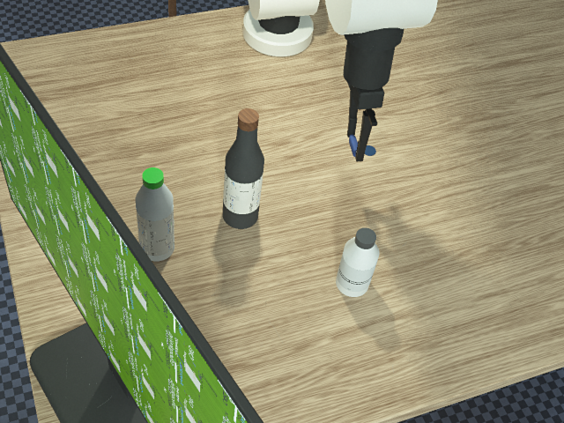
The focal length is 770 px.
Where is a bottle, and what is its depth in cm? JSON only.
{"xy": [243, 174], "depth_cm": 116.3}
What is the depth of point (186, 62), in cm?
151.1
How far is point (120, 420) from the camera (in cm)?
104.0
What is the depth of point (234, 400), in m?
0.580
